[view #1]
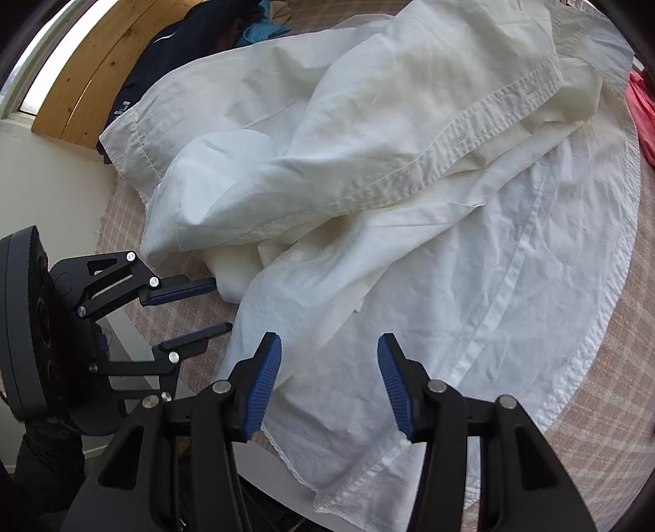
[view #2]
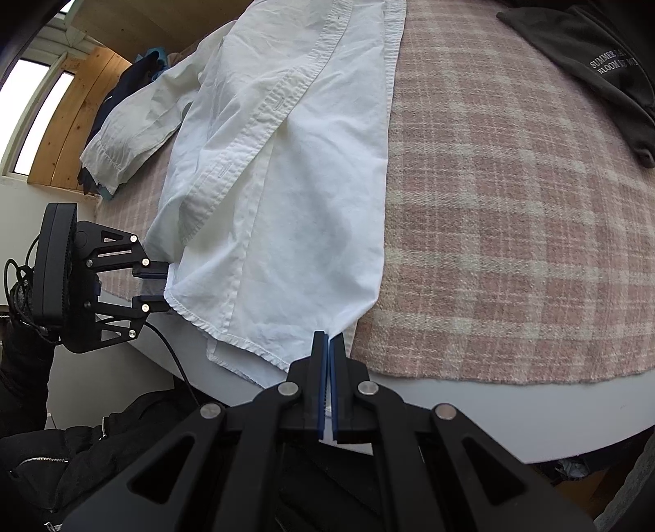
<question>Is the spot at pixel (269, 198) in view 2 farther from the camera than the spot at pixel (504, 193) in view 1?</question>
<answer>yep</answer>
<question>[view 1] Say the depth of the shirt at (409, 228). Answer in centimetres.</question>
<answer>12.7 centimetres</answer>
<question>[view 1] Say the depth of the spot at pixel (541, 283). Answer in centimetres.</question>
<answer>11.4 centimetres</answer>
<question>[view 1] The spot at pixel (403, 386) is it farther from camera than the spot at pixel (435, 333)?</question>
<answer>nope</answer>
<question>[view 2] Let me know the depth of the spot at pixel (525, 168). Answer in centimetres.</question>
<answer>12.2 centimetres</answer>
